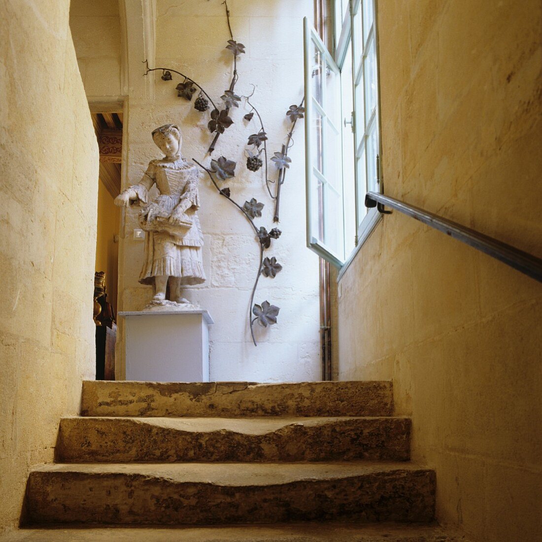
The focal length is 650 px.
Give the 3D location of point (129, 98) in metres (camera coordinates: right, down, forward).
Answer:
(-1.15, -1.41, 5.34)

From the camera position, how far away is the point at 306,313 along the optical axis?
510cm

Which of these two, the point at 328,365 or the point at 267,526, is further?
the point at 328,365

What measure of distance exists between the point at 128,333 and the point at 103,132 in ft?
13.2

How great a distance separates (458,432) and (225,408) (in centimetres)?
103

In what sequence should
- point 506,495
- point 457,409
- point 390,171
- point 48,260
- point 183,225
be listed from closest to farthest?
point 506,495 < point 457,409 < point 48,260 < point 390,171 < point 183,225

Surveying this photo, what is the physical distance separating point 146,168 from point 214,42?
1214 millimetres

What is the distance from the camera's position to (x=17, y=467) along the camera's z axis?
184 centimetres

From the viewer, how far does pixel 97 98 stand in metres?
5.34

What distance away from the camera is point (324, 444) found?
217 cm

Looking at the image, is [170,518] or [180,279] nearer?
[170,518]

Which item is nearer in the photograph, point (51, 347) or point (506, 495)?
point (506, 495)

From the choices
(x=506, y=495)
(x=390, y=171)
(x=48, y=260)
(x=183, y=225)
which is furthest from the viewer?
(x=183, y=225)

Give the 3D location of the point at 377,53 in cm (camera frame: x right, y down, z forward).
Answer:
(47, -96, 288)

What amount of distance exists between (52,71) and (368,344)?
181 centimetres

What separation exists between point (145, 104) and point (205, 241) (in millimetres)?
1249

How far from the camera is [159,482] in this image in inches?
74.5

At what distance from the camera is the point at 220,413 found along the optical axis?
247cm

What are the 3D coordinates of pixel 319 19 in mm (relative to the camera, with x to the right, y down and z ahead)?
(399, -2062, 5363)

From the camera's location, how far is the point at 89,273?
261 cm

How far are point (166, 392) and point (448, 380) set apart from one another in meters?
1.13

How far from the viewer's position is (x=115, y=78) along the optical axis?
536cm

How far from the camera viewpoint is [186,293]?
5070 mm
